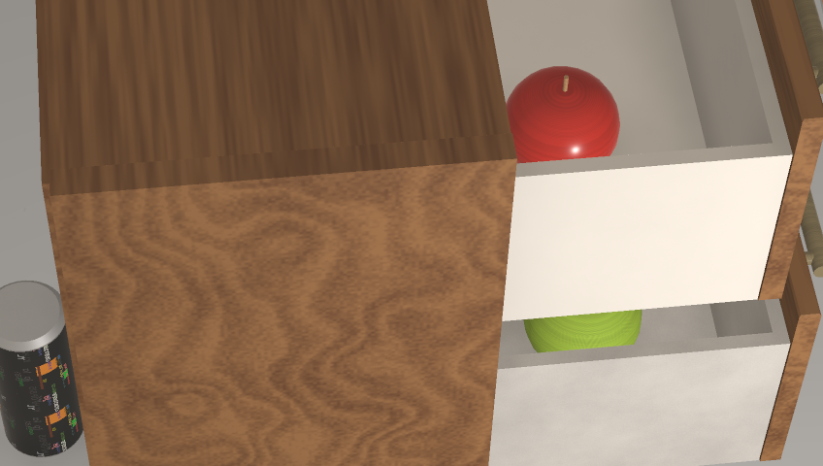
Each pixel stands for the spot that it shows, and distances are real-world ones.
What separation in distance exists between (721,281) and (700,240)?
4.0 cm

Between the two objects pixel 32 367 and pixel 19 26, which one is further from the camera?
pixel 19 26

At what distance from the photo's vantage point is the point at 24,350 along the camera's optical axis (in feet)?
4.755

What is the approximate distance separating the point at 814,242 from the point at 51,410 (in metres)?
0.497

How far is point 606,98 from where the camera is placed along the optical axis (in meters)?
1.231

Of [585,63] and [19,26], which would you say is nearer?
[585,63]

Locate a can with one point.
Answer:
(36, 371)

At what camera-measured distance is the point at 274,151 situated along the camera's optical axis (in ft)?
3.483

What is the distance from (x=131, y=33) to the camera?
1.101 meters

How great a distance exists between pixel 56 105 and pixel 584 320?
38.4 centimetres

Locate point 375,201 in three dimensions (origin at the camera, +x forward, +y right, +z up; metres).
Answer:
(1.075, -0.017, 0.014)

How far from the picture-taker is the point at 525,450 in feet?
4.321

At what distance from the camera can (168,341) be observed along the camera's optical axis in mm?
1146

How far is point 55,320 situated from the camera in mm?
1458

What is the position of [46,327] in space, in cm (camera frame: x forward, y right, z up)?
(145.5, -22.4, -5.8)

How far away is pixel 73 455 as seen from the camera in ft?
5.106

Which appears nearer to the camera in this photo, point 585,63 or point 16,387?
point 585,63

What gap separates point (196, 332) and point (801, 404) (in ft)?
1.915
